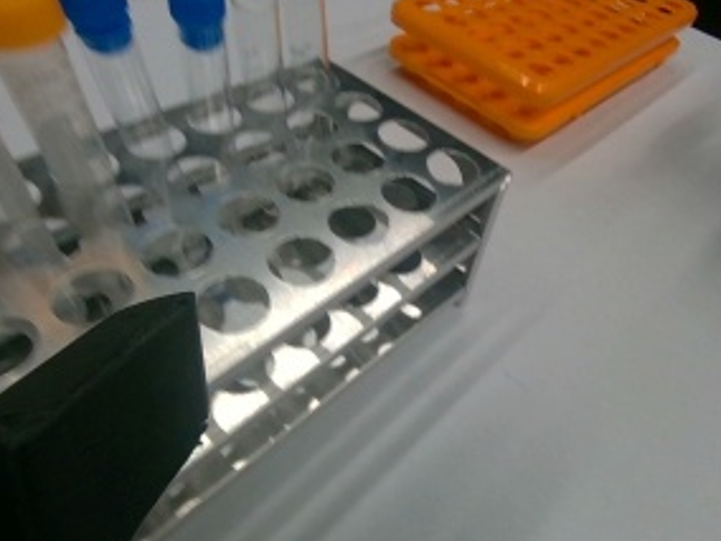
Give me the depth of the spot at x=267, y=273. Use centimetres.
15.2
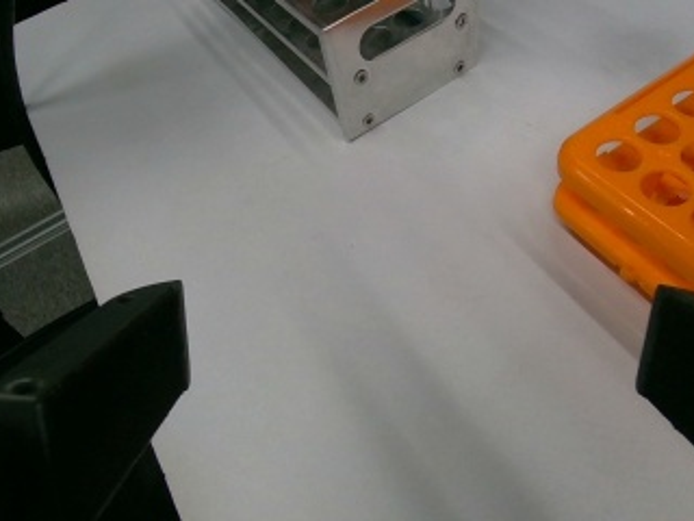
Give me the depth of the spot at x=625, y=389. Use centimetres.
18.7
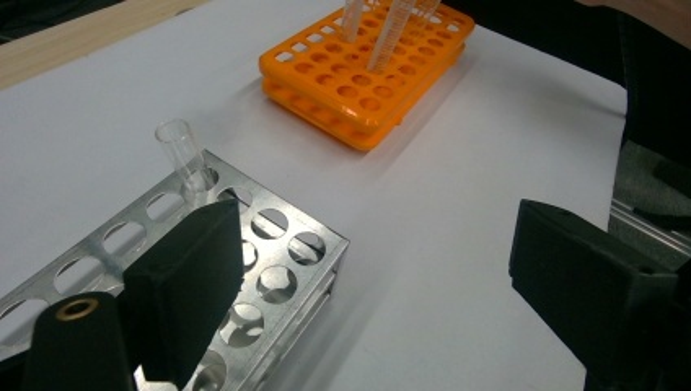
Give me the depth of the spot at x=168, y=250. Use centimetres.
7.2
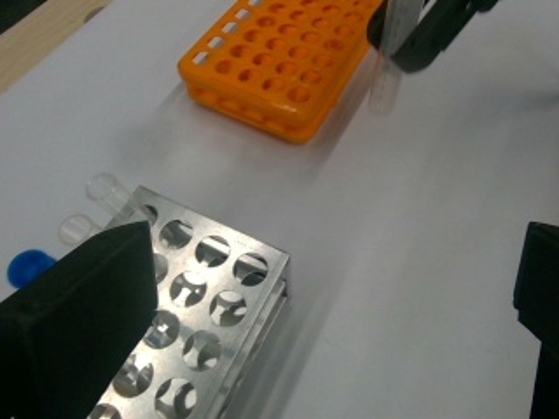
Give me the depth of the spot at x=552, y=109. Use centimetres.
34.9
